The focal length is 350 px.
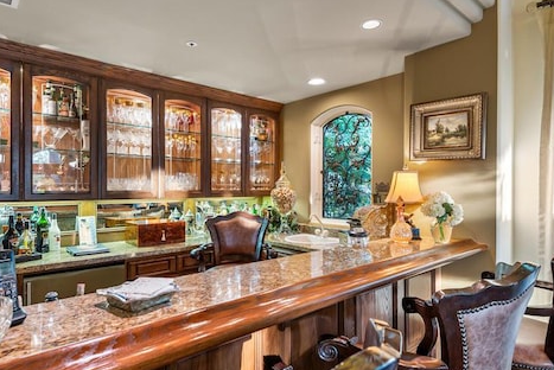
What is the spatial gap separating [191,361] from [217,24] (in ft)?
6.84

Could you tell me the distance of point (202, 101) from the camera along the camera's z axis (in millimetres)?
3852

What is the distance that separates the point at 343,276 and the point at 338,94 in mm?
2891

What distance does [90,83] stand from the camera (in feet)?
10.0

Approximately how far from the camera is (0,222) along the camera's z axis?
9.19ft

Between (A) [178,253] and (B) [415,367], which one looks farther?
(A) [178,253]

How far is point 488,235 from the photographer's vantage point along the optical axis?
2.61 m

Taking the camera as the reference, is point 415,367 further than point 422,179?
No

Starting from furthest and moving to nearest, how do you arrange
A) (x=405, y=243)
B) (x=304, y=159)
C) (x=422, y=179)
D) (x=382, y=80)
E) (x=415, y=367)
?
(x=304, y=159) → (x=382, y=80) → (x=422, y=179) → (x=405, y=243) → (x=415, y=367)

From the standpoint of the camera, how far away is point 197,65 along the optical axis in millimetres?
3190

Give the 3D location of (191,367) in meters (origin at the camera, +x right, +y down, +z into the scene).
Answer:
(-0.28, 0.60, 1.15)

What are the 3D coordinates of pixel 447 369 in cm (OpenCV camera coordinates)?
(53, 58, 111)

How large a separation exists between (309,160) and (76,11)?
287 cm

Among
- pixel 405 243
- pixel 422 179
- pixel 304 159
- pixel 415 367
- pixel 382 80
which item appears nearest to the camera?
pixel 415 367

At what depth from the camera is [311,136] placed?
4363mm

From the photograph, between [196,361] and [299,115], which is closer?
[196,361]

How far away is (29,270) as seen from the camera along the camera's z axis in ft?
7.78

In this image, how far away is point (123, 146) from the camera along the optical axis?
329 cm

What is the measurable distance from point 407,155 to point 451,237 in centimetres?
77

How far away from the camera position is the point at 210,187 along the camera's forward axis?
391 cm

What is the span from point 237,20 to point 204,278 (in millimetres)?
1702

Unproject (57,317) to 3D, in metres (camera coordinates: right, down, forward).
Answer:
(-0.67, 0.40, 1.04)

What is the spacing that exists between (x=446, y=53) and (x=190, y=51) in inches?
79.7
